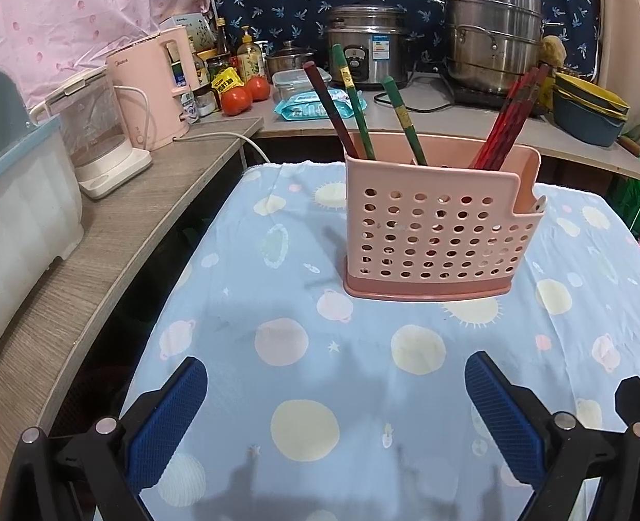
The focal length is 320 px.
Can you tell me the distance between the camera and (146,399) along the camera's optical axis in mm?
74

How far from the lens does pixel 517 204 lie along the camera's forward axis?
26.8cm

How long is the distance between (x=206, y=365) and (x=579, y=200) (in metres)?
0.62

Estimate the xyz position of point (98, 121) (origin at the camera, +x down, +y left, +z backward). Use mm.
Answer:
(-296, 477, -511)

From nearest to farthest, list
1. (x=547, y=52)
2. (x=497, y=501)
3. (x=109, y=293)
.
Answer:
(x=497, y=501), (x=109, y=293), (x=547, y=52)

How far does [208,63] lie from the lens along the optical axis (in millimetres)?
827

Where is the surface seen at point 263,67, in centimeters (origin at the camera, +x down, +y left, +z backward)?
(-64.6, 19.7, -91.7)

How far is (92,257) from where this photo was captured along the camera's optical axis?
335 mm

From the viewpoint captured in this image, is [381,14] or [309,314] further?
[381,14]

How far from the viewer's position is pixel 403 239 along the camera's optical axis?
10.23 inches

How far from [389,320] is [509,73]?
0.76m

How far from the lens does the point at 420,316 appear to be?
0.29 meters

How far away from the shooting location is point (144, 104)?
512 millimetres

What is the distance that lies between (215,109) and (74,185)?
0.58m

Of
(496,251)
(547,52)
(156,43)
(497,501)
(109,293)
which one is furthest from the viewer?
(547,52)

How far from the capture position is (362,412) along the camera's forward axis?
0.756 feet

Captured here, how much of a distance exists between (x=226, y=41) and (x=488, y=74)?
0.84 metres

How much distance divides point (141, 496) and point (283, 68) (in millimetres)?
1118

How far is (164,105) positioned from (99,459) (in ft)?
2.22

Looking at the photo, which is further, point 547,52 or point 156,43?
point 547,52

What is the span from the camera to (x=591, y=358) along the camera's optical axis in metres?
0.22

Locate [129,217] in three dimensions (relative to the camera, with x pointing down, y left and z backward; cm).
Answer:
(-6.1, 27.3, -39.3)

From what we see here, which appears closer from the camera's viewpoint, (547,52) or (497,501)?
(497,501)
